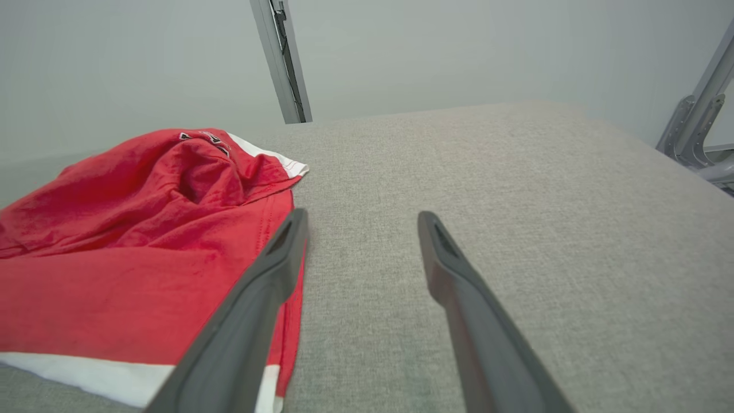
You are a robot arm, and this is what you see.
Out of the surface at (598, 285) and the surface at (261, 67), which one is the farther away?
the surface at (261, 67)
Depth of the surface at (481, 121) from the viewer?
approximately 34.7 centimetres
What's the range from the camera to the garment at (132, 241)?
approximately 18.6 centimetres
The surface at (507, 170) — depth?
approximately 25.3 centimetres
